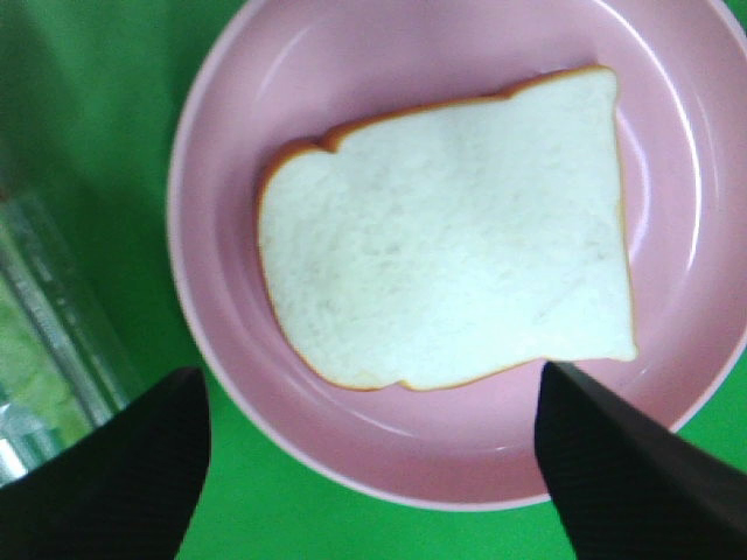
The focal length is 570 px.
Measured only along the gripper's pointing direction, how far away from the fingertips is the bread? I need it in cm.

8.4

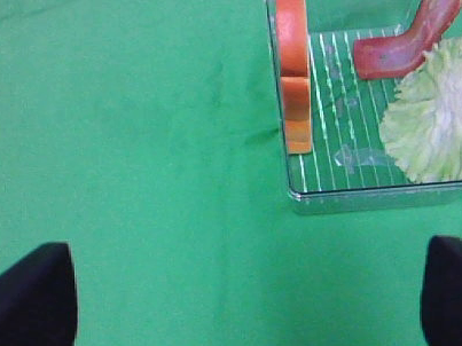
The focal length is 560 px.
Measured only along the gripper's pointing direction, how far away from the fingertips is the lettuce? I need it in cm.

29.1

